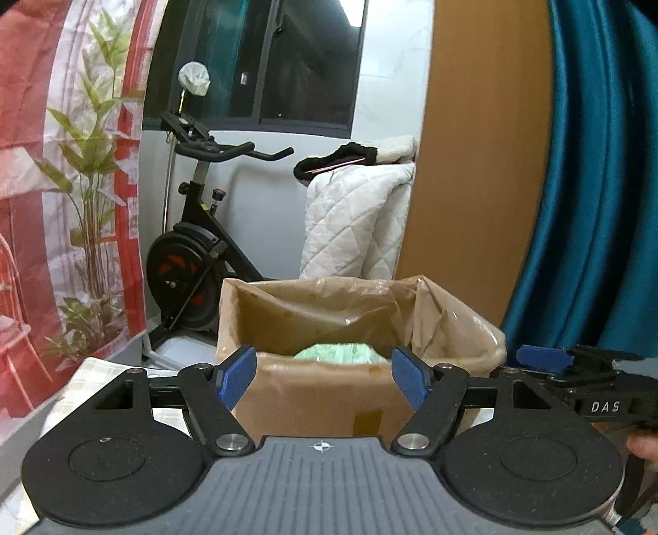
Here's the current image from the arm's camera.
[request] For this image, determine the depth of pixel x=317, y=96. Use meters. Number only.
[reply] 1.302
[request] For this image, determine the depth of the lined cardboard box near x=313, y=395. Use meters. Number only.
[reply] 0.236
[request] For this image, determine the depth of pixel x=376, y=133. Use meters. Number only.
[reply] 1.163
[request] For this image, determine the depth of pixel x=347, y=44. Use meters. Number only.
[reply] 1.172
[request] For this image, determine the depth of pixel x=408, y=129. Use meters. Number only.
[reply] 1.121
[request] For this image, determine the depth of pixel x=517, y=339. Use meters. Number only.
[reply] 0.666
